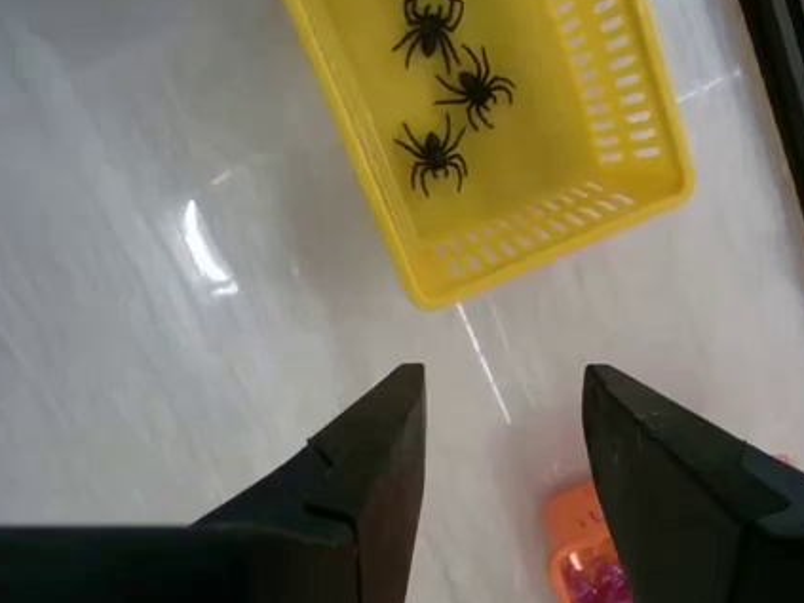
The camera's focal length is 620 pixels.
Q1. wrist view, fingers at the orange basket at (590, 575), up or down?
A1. down

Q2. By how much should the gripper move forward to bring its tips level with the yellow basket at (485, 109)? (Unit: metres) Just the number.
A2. 0.173

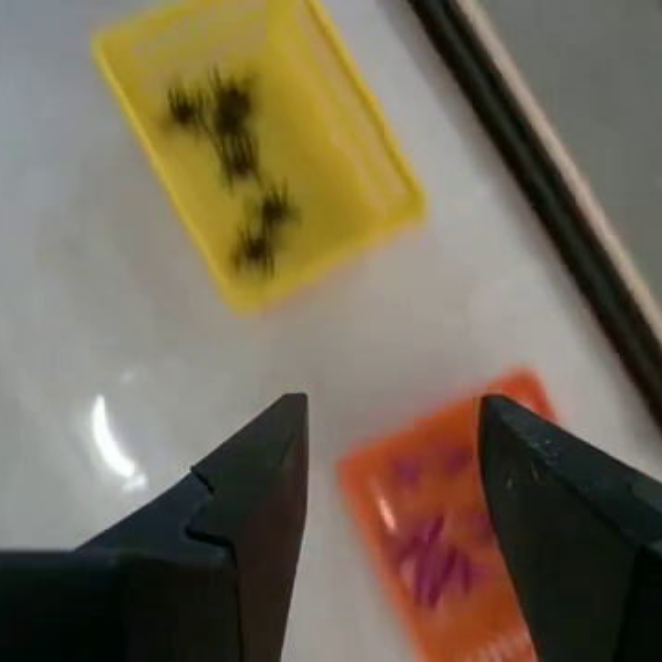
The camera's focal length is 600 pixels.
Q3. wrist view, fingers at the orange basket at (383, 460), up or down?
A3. down

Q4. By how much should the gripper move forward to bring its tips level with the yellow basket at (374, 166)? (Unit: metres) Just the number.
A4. 0.248

